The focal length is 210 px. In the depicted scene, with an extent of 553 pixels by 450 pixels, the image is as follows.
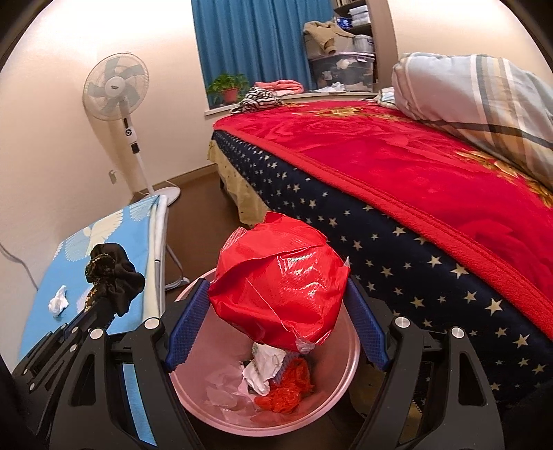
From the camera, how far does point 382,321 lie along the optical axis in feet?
0.24

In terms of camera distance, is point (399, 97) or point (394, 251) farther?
point (399, 97)

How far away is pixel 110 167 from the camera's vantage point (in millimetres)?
1064

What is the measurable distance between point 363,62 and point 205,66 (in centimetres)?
161.9

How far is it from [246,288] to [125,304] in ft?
0.41

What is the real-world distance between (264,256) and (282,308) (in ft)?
0.10

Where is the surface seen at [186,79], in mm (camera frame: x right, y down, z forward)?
(-651, -1081, 1169)

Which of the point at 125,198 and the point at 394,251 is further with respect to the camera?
the point at 125,198

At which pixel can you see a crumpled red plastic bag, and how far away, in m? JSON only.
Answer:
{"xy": [279, 287], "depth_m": 0.099}

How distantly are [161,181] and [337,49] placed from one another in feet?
6.91

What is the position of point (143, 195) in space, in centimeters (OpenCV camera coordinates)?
(-101.7, -24.4, 138.6)

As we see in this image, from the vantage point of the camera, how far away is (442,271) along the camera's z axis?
0.12m

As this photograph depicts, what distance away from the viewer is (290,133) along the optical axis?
1.330 ft

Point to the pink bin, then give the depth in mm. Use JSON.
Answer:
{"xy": [348, 366], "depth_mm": 187}

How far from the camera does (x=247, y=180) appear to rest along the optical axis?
493mm

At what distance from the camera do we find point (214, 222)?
3.617ft

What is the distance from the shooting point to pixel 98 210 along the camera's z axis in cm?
83.5

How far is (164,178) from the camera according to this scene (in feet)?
4.82

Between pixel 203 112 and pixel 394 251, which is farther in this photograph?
pixel 203 112
